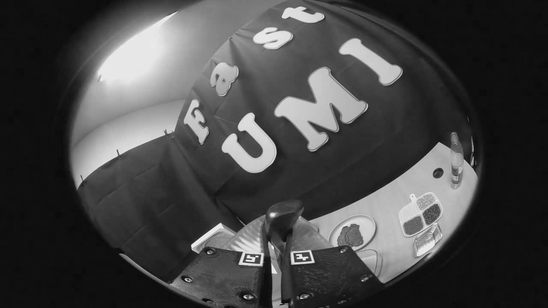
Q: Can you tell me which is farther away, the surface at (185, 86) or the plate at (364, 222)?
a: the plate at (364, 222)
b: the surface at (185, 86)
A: b
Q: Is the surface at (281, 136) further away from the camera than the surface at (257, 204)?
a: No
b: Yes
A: a
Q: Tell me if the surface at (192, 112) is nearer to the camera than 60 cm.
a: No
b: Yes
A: a
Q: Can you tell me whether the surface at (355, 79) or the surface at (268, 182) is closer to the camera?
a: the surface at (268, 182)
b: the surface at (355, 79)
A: b
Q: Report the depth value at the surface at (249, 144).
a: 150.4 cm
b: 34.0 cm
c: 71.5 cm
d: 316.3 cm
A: c
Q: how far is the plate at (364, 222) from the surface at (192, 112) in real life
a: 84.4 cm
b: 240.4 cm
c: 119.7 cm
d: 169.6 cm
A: c
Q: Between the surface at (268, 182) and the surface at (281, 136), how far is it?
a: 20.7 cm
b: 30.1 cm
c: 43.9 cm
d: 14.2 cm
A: b
